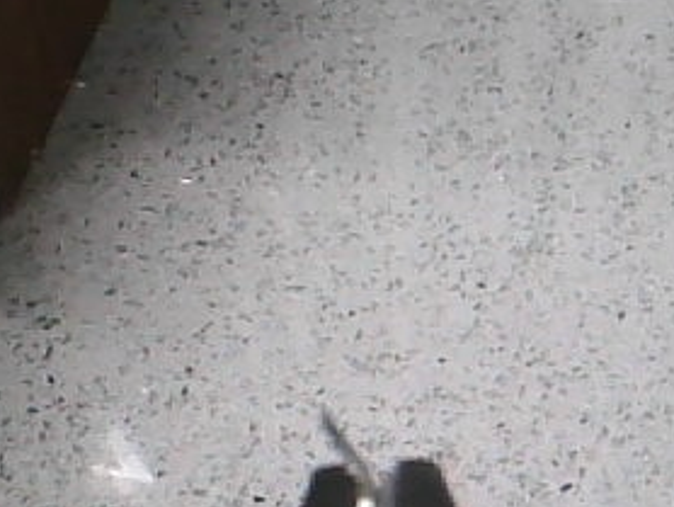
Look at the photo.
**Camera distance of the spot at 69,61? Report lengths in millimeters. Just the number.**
330

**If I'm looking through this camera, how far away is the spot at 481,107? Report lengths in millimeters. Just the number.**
326

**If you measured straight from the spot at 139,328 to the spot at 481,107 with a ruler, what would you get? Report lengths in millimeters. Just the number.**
111

